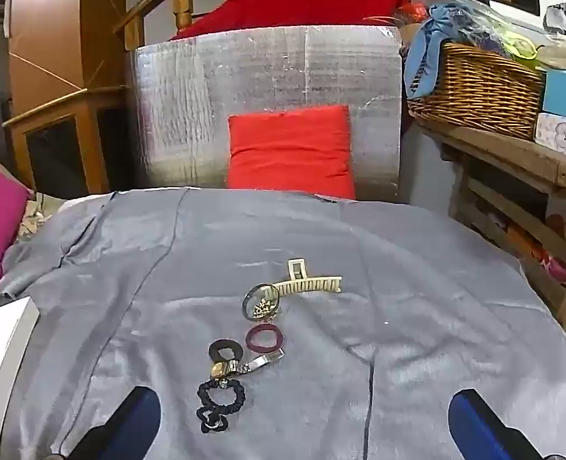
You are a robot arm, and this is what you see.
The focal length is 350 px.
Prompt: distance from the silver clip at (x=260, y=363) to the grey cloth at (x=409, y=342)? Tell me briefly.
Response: Looks like 20.2 centimeters.

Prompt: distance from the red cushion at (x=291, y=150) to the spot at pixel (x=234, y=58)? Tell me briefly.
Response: Looks like 40.9 centimeters.

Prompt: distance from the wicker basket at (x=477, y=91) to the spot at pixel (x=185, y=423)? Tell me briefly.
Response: Looks like 89.2 centimeters.

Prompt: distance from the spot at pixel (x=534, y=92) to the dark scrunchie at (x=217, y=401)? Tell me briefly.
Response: Looks like 92.6 centimeters.

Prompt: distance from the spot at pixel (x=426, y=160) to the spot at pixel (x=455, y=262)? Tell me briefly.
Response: Looks like 72.0 centimeters.

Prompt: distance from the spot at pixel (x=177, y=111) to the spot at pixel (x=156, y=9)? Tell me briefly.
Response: Looks like 50.6 centimeters.

